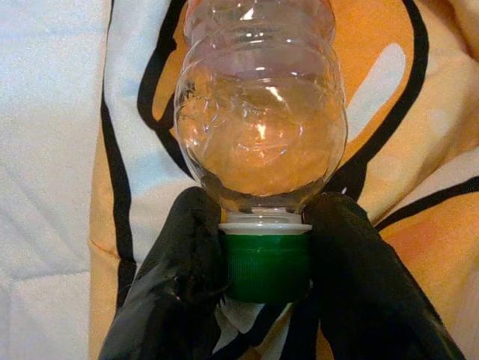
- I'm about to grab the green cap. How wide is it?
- 2.2 cm
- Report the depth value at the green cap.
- 7.7 cm
